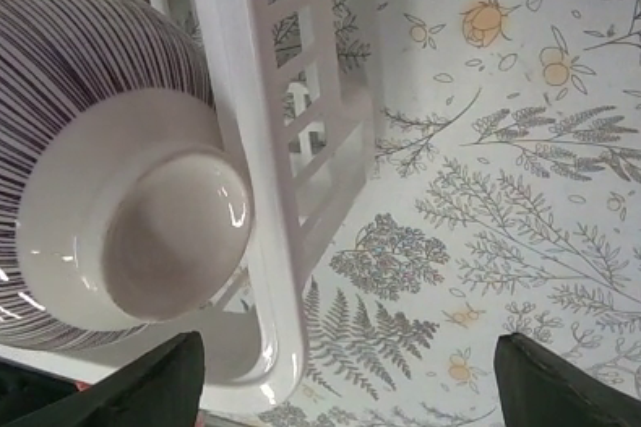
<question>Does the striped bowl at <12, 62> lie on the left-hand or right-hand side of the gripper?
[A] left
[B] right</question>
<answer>A</answer>
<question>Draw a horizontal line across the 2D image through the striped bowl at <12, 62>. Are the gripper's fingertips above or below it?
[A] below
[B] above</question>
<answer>A</answer>
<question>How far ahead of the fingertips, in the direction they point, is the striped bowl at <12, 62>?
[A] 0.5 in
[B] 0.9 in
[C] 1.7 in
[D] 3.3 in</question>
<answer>C</answer>
